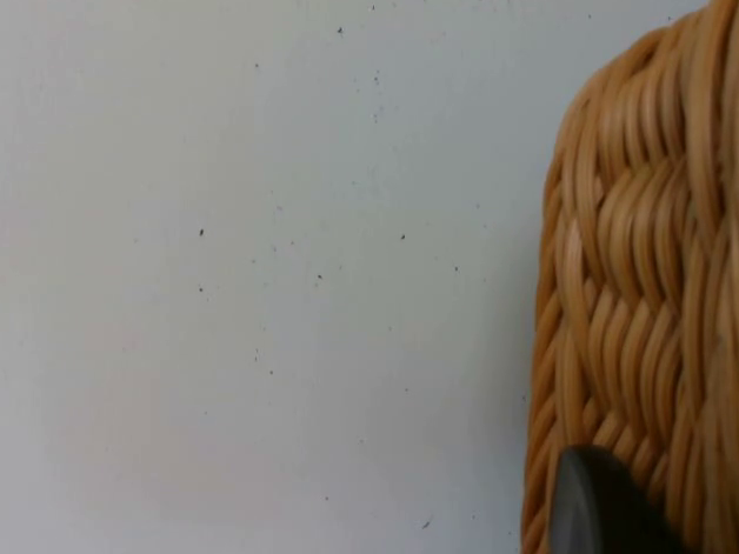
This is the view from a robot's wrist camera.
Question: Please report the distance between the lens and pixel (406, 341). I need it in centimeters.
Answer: 21.5cm.

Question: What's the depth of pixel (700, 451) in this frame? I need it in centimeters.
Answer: 10.1cm.

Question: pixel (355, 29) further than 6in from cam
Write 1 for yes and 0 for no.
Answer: 1

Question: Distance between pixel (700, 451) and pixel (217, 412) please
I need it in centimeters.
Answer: 12.6cm.

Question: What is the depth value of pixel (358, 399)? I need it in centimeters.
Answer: 20.8cm.

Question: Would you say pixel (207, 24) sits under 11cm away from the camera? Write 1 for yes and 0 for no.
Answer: 0

